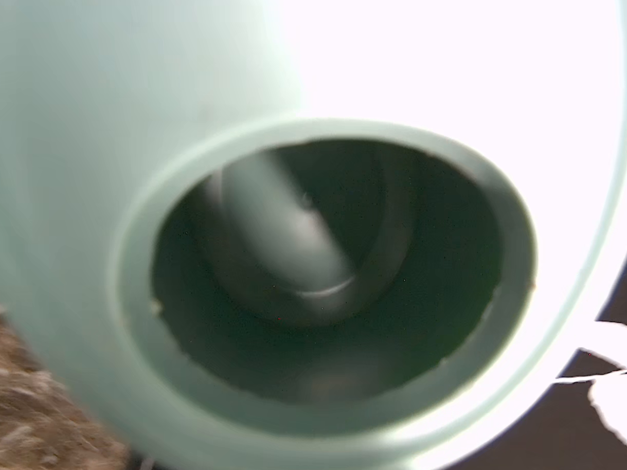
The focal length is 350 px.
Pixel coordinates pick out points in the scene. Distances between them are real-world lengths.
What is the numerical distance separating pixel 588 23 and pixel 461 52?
16 millimetres

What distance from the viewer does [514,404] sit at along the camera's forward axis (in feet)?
0.165

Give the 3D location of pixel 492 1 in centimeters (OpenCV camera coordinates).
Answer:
(2.0, -2.4, 3.9)

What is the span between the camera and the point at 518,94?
41mm

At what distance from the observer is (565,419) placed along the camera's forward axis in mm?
367

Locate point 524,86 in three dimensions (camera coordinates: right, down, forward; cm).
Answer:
(2.6, -1.7, 4.1)

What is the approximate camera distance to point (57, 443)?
0.421m

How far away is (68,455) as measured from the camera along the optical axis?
426 mm

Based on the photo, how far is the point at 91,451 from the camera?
449 millimetres

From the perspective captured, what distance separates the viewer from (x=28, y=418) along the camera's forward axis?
15.88 inches

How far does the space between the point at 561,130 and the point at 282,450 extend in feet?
0.185

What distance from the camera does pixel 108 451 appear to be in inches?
18.34

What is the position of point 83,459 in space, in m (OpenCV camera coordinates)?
(-0.285, 0.263, 0.440)

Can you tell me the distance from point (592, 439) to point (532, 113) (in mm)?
471

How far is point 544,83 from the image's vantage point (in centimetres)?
4.1
